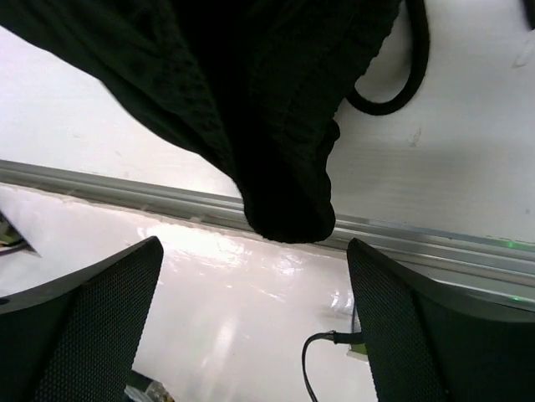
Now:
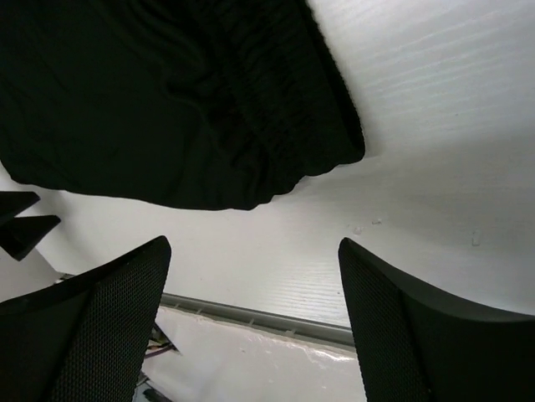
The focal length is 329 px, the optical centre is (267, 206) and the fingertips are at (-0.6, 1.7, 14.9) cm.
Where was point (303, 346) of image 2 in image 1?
[213, 233]
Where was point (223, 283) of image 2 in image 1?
[110, 143]
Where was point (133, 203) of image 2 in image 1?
out of view
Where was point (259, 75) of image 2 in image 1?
out of view
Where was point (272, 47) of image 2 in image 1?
out of view
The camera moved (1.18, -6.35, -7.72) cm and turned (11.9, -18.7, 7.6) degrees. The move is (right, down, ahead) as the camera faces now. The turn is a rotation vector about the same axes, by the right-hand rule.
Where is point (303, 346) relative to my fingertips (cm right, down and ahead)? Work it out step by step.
In image 1: (213, 233)
Lens distortion: small
Without the rotation = (213, 233) rotated by (-11.9, 18.7, -7.6) degrees = (330, 305)
Disparity in y = 305 - 346 = -41 px
Pixels from centre = 305 - 206 = 99 px
Depth = (focal length * move down - pixels from centre * move ahead) / disparity = (329 * (-6.35) - 99 * (-7.72)) / (-41) = (-2089.15 - (-764.28)) / (-41) = -1324.87 / (-41) = 32.3 cm
Right of the camera = (x - centre x) * depth / focal length = (303 - 267) * 32.3 / 329 = 3.5 cm
Down from the camera = (y - centre y) * depth / focal length = (346 - 206) * 32.3 / 329 = 13.7 cm
From the fingertips = (right, down, depth) - fingertips = (3.5, 13.7, 32.3) - (-0.6, 1.7, 14.9) = (4.1, 12.0, 17.4) cm
If I closed now, would that point be between the fingertips? no
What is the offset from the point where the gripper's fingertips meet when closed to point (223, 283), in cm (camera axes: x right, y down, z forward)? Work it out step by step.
In image 1: (110, 143)
Lens distortion: small
Without the rotation = (110, 143) rotated by (-11.9, 18.7, -7.6) degrees = (227, 227)
Disparity in y = 227 - 283 = -56 px
Pixels from centre = 227 - 206 = 21 px
Depth = (focal length * move down - pixels from centre * move ahead) / disparity = (329 * (-6.35) - 21 * (-7.72)) / (-56) = (-2089.15 - (-162.12)) / (-56) = -1927.03 / (-56) = 34.4 cm
Right of the camera = (x - centre x) * depth / focal length = (223 - 267) * 34.4 / 329 = -4.6 cm
Down from the camera = (y - centre y) * depth / focal length = (283 - 206) * 34.4 / 329 = 8.1 cm
From the fingertips = (right, down, depth) - fingertips = (-4.6, 8.1, 34.4) - (-0.6, 1.7, 14.9) = (-4.0, 6.4, 19.5) cm
If I closed now, would that point be between the fingertips? no
